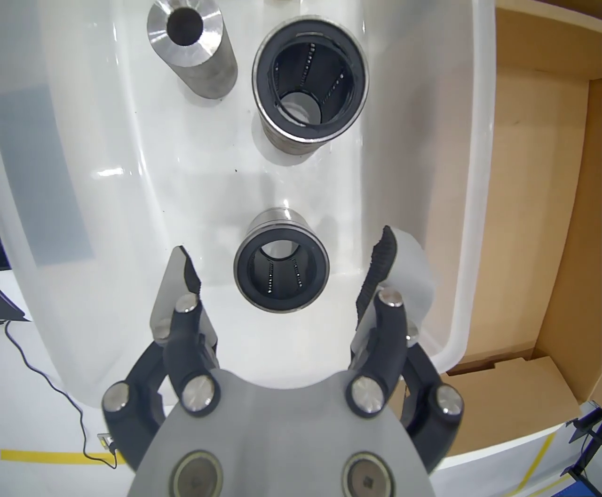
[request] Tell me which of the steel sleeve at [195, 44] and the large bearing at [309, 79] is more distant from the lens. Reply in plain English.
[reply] Of the steel sleeve at [195, 44] and the large bearing at [309, 79], the more remote from the camera is the large bearing.
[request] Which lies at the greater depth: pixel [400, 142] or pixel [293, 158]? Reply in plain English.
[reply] Comparing how far pixel [400, 142] and pixel [293, 158] are from the camera, the farther is pixel [293, 158].
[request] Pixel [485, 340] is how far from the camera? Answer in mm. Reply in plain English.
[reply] The picture puts pixel [485, 340] at a depth of 230 mm.
